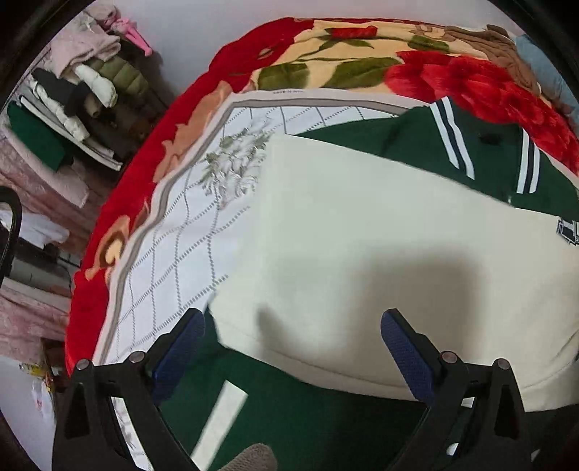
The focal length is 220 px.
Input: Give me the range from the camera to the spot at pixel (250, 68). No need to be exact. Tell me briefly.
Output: Maybe 433 millimeters.
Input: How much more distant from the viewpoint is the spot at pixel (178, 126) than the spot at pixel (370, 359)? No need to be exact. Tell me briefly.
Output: Estimated 255 millimeters.
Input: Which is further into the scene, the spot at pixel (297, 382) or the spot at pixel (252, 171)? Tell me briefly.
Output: The spot at pixel (252, 171) is farther.
